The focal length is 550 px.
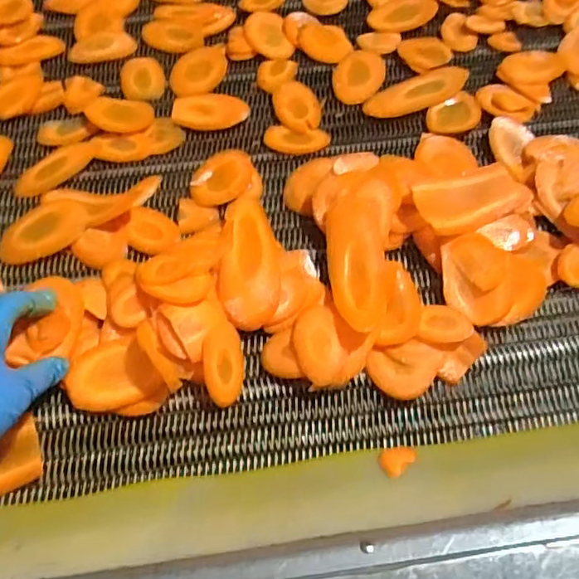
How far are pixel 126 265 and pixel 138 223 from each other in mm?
42

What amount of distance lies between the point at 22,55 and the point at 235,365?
1.426 feet

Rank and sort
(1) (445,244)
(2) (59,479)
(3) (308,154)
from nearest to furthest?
1. (2) (59,479)
2. (1) (445,244)
3. (3) (308,154)

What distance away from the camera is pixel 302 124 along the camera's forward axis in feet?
1.784

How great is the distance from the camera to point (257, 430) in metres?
0.421

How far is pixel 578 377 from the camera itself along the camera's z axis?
44.1cm

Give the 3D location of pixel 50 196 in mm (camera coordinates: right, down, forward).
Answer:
(-216, -84, 496)

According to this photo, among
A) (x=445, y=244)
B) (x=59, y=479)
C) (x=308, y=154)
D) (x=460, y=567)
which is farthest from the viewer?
(x=308, y=154)

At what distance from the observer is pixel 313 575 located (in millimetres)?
314

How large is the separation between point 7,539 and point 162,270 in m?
0.208

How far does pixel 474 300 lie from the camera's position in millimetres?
443

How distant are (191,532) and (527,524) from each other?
0.202m

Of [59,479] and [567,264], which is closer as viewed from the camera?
[59,479]

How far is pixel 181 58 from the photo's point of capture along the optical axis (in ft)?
1.916

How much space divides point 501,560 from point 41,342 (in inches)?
13.50

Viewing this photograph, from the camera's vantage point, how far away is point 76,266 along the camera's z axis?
45.7cm

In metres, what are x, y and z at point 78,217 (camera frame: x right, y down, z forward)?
(-0.183, -0.062, 0.477)

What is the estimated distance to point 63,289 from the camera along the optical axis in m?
0.437

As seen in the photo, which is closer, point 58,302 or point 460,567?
point 460,567

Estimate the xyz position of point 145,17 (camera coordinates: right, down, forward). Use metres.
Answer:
(-0.163, -0.307, 0.621)

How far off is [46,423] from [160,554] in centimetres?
14.4

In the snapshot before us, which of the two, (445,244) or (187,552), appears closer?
(187,552)

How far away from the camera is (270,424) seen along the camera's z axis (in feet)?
1.379
